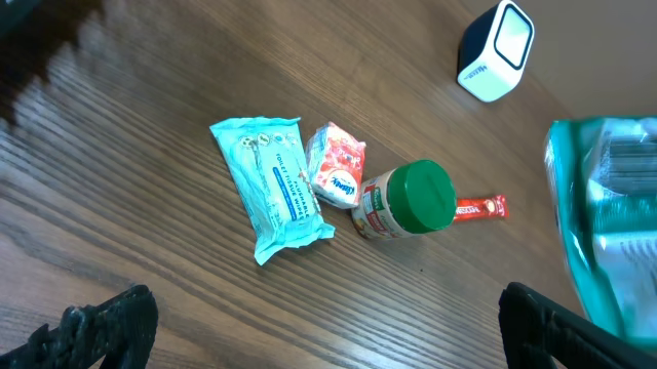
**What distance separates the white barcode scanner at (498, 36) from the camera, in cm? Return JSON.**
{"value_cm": 48.5}

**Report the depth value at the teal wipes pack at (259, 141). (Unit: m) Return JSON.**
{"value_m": 0.284}

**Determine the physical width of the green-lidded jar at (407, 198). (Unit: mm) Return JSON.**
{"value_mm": 62}

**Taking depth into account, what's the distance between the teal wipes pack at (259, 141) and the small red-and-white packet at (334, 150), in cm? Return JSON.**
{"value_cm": 7.3}

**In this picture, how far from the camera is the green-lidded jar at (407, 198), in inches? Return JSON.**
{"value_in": 11.1}

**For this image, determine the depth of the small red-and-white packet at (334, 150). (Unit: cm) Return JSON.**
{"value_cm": 31.8}

